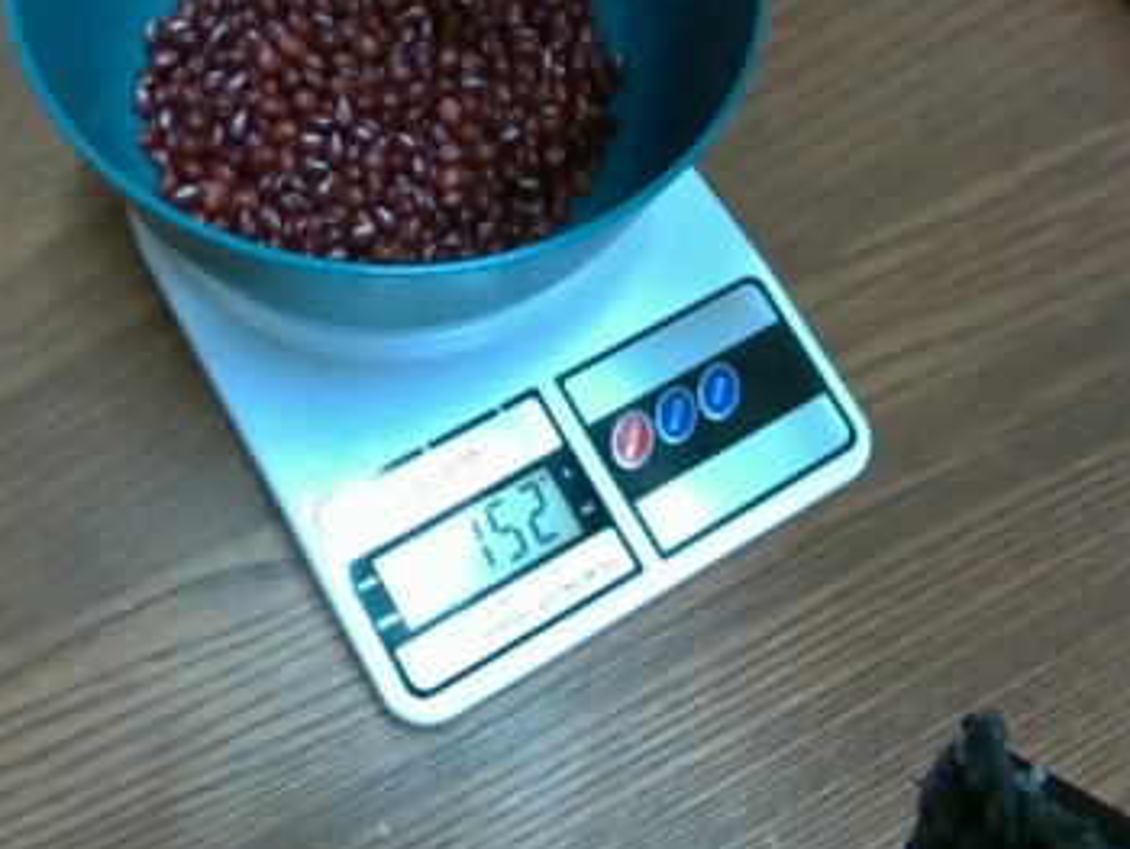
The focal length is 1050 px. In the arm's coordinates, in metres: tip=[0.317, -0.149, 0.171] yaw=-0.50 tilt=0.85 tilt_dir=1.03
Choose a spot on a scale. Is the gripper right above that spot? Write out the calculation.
Scale: pixel (695, 527)
Where the gripper would land: (394, 831)
Offset right in the picture ~ 0.077 m
Offset up in the picture ~ 0.074 m
Picture right, in the arm's axes = (cos(yaw), sin(yaw)) = (cos(-0.50), sin(-0.50)) = (0.878, -0.479)
Picture up, in the arm's axes = (-sin(yaw), cos(yaw)) = (0.479, 0.878)
Move = offset right * picture right + offset up * picture up = 0.077 * (0.878, -0.479) + 0.074 * (0.479, 0.878) = (0.103, 0.028) m
Target = tip + move = (0.317, -0.149) + (0.103, 0.028) = (0.420, -0.121) m
Length of the move = sqrt(0.103**2 + 0.028**2) = 0.107 m
Lined up (within 0.02 m)? 0.107 >= 0.02, so no
